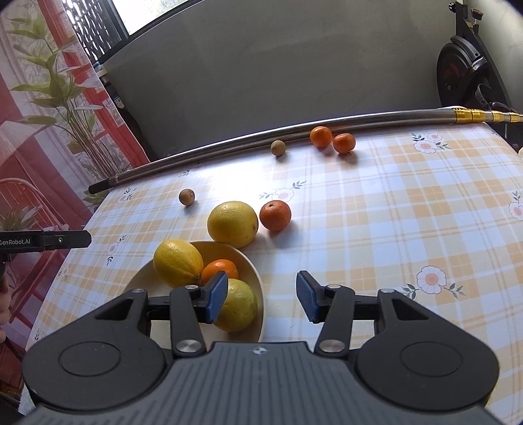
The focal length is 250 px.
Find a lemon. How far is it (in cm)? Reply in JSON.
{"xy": [233, 222], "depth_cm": 26.3}
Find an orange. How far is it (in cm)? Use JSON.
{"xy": [222, 263], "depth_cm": 24.2}
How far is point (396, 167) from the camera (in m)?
0.298
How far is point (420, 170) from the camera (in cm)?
27.7
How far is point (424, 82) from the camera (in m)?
1.016
